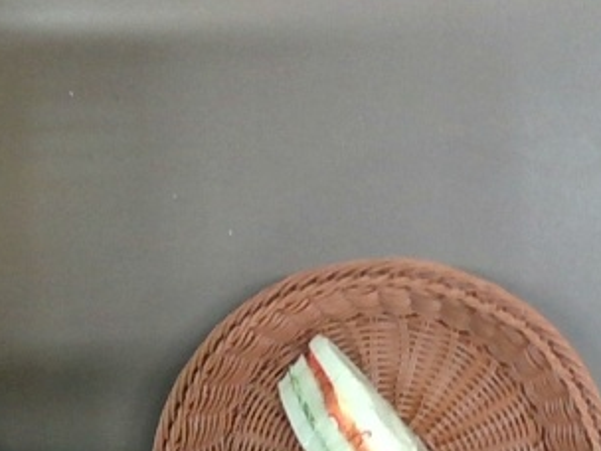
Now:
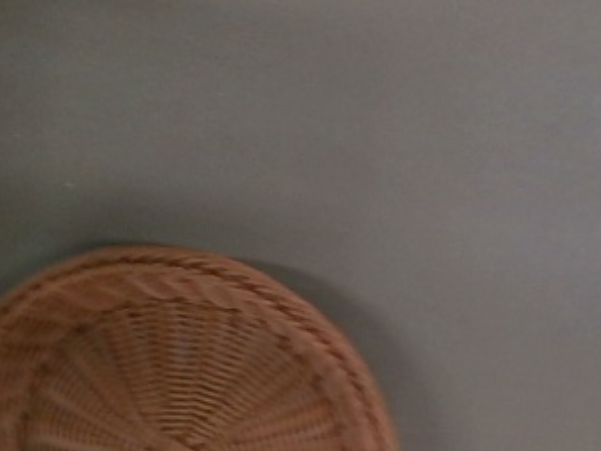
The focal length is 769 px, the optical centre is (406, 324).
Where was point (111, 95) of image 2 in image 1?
[257, 139]
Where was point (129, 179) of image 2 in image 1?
[286, 213]
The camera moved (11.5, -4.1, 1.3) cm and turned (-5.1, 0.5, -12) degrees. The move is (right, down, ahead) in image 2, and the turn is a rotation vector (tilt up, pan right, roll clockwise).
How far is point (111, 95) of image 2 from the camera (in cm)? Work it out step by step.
Match in image 1: (257, 139)
Lens distortion: small
Without the rotation = (257, 139) rotated by (5.1, -0.5, 12) degrees = (296, 36)
Disparity in x = 296 - 111 = 185 px
Pixels from centre = 296 - 406 = -110 px
Depth = (focal length × move right - pixels from centre × move ahead) / disparity = (769 × 11.5 - (-110) × 1.3) / 185 = (8843.5 - (-143)) / 185 = 8986.5 / 185 = 48.6 cm
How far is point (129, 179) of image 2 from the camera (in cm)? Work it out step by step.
Match in image 1: (286, 213)
Lens distortion: small
Without the rotation = (286, 213) rotated by (5.1, -0.5, 12) degrees = (310, 118)
Disparity in x = 310 - 129 = 181 px
Pixels from centre = 310 - 406 = -96 px
Depth = (focal length × move right - pixels from centre × move ahead) / disparity = (769 × 11.5 - (-96) × 1.3) / 181 = (8843.5 - (-124.8)) / 181 = 8968.3 / 181 = 49.5 cm
